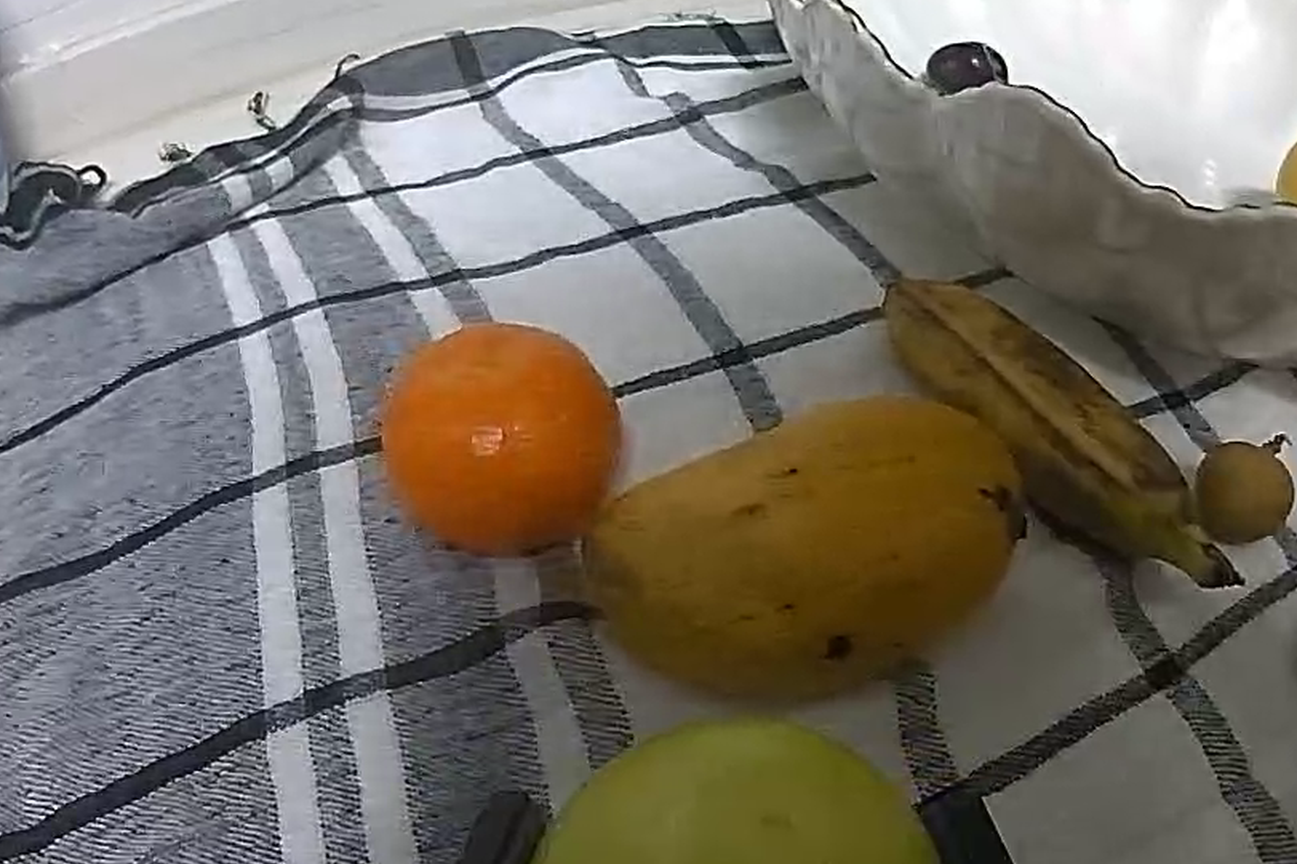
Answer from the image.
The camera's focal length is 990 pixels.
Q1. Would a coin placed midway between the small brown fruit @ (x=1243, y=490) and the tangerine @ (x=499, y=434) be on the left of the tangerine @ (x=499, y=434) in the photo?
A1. no

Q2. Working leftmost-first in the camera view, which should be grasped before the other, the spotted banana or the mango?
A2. the mango

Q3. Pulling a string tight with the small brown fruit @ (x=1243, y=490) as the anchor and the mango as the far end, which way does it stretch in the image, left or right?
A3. left

